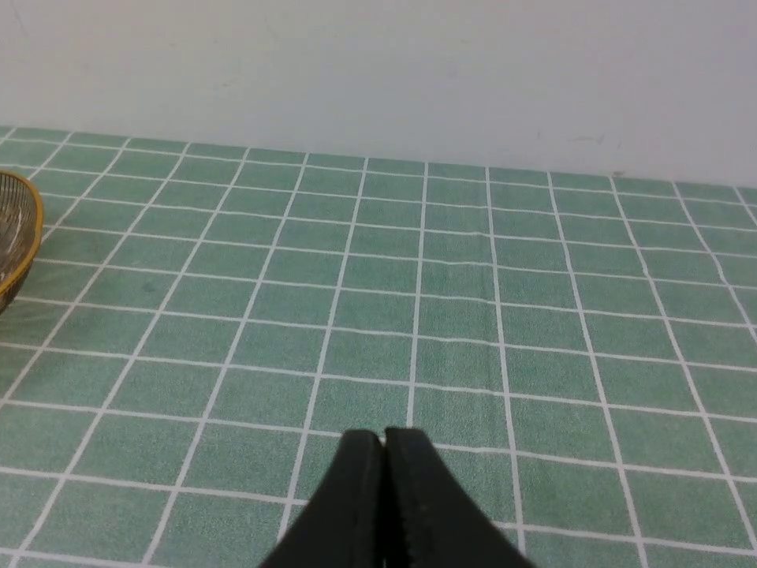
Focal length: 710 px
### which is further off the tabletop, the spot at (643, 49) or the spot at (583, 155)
spot at (643, 49)

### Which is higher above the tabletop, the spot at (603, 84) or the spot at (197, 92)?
spot at (603, 84)

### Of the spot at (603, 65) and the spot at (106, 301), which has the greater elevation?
spot at (603, 65)

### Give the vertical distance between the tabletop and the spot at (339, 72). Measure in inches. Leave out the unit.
2.6

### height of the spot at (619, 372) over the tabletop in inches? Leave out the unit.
0.0

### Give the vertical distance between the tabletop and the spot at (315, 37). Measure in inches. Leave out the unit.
3.6

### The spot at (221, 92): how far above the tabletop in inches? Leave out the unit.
1.7

